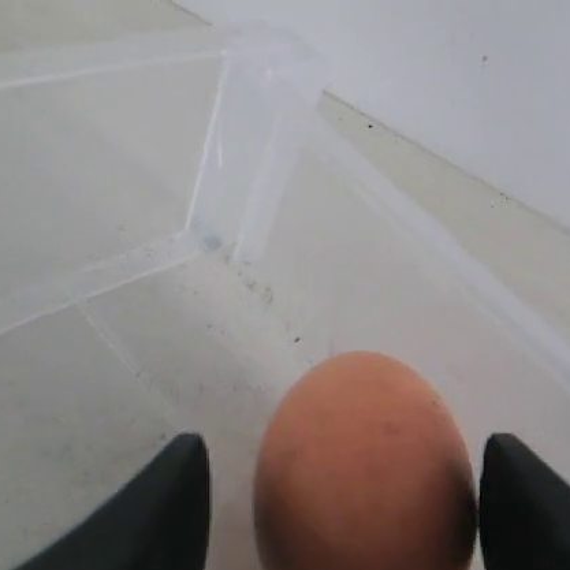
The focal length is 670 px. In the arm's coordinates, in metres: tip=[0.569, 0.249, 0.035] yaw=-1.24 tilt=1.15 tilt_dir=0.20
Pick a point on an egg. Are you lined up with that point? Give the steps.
Egg: pixel (365, 520)
Going straight down, the gripper lands at: (353, 478)
Gap right in the image ≈ 0.001 m
Gap up in the image ≈ -0.010 m
Image right, in the arm's axes = (cos(yaw), sin(yaw)) = (cos(-1.24), sin(-1.24)) = (0.325, -0.946)
Image up, in the arm's axes = (-sin(yaw), cos(yaw)) = (0.946, 0.325)
Move = gap right · image right + gap up · image up = 0.001 · (0.325, -0.946) + (-0.010) · (0.946, 0.325) = (-0.009, -0.004) m
New position = tip + move = (0.569, 0.249) + (-0.009, -0.004) = (0.560, 0.245) m
Length of the move = √((-0.009)² + (-0.004)²) = 0.010 m
Lined up (within 0.02 m)? 0.010 < 0.02, so yes
